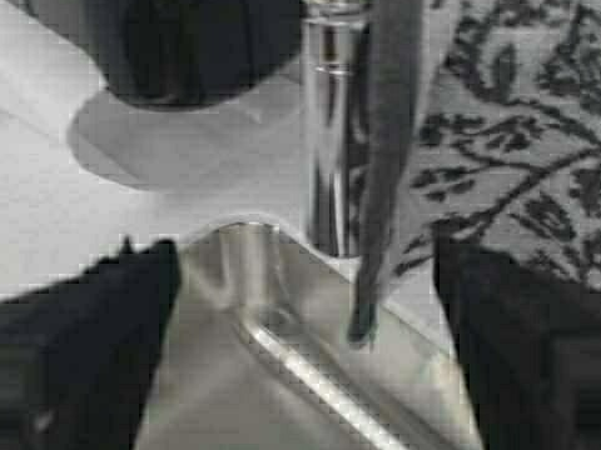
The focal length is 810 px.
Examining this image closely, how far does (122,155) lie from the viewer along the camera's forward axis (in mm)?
592

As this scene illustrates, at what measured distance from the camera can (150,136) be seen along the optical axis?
60.9cm

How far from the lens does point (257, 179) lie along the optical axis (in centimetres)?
58.9

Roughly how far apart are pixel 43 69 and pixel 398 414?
0.32 meters

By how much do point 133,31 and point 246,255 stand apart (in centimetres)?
17.3

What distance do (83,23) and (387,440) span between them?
318 millimetres

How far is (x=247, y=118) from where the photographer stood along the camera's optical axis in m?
0.63

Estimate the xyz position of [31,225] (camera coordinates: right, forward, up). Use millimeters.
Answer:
(-187, 568, 0)

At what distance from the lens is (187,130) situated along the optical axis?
628 millimetres

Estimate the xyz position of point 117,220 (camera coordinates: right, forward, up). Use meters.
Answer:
(-0.128, 0.567, 0.003)

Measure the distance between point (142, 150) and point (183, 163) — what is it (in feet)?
0.10

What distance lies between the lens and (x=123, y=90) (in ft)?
1.60

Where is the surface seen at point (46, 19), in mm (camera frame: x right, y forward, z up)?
(-166, 529, 135)

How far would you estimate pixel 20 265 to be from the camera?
540 millimetres

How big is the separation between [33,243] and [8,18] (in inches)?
6.26

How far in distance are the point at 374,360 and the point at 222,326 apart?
0.507ft

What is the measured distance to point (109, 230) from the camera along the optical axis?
56.0 cm

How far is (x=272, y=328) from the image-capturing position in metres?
0.58
